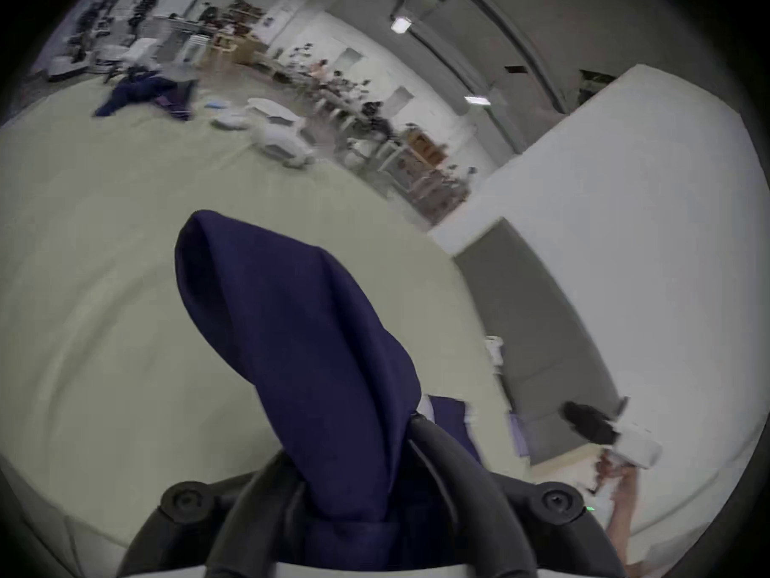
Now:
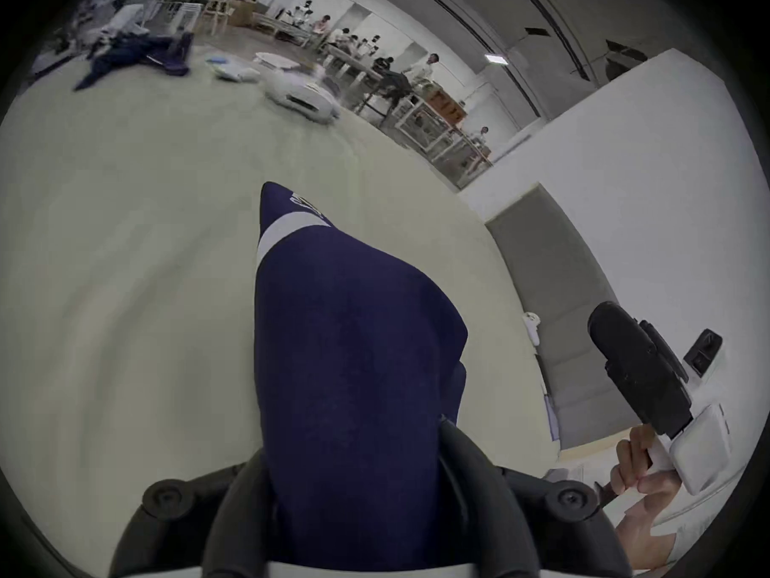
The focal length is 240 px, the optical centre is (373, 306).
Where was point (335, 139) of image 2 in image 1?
[308, 183]
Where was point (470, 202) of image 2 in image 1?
[438, 239]
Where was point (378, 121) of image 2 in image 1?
[360, 165]
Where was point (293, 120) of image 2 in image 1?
[272, 166]
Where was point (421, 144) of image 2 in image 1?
[403, 186]
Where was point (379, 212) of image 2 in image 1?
[335, 244]
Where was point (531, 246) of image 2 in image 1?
[494, 275]
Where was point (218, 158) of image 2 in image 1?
[209, 196]
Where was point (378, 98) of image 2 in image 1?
[362, 142]
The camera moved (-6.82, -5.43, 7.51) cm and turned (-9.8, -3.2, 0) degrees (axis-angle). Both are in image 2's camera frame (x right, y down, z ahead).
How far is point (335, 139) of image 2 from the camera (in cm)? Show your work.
Same point in image 1: (308, 183)
Lens distortion: too large to triangulate
Depth ≈ 45.6 cm
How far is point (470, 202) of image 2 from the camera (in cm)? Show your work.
Same point in image 1: (438, 239)
Lens distortion: too large to triangulate
Depth ≈ 136.6 cm
